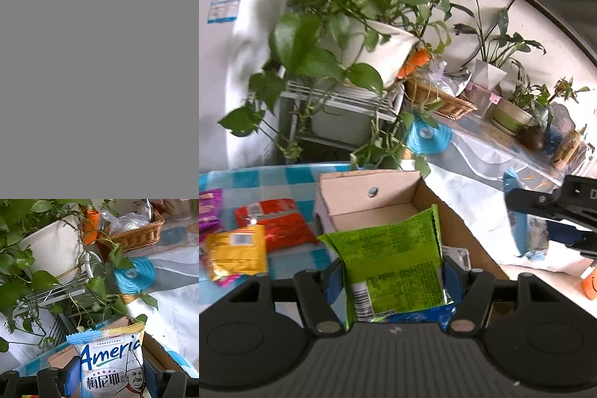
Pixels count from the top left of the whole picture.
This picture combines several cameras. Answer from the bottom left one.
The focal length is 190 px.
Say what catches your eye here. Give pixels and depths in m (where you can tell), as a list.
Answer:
- wicker basket (136, 234): 0.472 m
- wire rack (56, 296)

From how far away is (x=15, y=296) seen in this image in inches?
14.92

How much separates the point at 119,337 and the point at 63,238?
1.150 ft

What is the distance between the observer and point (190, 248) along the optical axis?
402mm

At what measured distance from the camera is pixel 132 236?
0.479 metres

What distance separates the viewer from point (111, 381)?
0.390 ft

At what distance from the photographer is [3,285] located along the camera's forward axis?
1.213 ft

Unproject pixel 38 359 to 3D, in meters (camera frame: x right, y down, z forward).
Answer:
(-0.184, 0.179, 0.536)

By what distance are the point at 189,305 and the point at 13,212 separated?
1.571ft

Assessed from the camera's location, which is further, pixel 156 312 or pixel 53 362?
pixel 156 312

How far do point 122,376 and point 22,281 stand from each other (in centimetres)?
34.1

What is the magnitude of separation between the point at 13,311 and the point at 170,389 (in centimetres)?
44.3

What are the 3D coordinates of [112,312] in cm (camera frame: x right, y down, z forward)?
(3.3, 3.5, 47.8)

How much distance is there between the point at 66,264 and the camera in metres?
0.447

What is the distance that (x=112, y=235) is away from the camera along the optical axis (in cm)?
49.5

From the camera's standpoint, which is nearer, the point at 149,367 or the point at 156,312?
the point at 149,367

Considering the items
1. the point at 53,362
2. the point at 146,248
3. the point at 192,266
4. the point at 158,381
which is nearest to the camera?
the point at 158,381

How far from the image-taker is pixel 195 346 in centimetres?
54.2
